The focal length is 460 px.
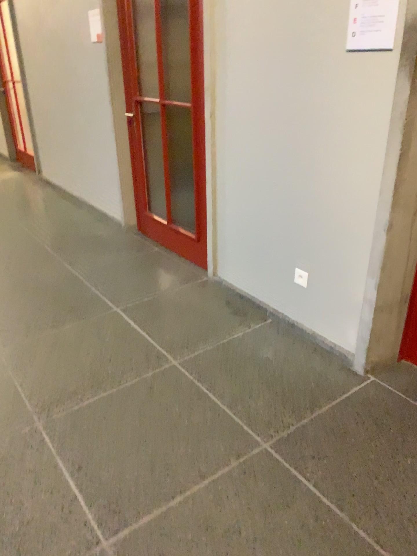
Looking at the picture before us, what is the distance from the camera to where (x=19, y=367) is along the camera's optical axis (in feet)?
7.62

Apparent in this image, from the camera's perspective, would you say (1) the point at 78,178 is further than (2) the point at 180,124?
Yes

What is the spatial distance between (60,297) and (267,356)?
1.43 metres

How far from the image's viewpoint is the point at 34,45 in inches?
188

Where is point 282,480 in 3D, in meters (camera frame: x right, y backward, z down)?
(0.27, -1.68, 0.76)

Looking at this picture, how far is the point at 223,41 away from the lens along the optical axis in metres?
2.42

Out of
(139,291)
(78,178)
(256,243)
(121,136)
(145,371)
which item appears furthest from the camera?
(78,178)

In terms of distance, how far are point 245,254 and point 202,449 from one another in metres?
1.27

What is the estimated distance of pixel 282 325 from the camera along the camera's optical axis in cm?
261

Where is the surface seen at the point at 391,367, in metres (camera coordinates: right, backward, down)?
(0.89, -2.24, 0.46)

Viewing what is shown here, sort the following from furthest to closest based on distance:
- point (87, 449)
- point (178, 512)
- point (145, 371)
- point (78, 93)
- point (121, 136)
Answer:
point (78, 93) > point (121, 136) > point (145, 371) > point (87, 449) > point (178, 512)

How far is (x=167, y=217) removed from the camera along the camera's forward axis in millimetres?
3949

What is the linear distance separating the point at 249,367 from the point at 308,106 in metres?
1.27

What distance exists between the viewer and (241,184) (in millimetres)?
2625

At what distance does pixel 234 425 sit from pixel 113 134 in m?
2.69

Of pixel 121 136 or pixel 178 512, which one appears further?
pixel 121 136

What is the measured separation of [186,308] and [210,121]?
112 centimetres

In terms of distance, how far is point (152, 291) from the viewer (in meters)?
3.04

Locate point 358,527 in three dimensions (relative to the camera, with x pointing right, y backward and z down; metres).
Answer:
(0.50, -1.51, 0.84)

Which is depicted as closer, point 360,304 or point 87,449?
point 87,449

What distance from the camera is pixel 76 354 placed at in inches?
95.2

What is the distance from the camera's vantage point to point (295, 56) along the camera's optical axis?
6.78 ft

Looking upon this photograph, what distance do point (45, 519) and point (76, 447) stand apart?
1.02ft
